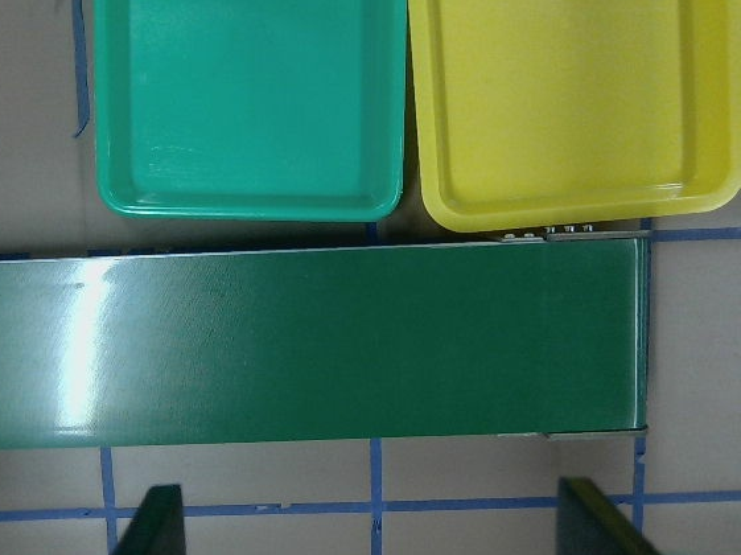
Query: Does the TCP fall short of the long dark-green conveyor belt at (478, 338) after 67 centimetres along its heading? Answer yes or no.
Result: no
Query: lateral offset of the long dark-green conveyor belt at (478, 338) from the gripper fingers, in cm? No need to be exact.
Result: 11 centimetres right, approximately.
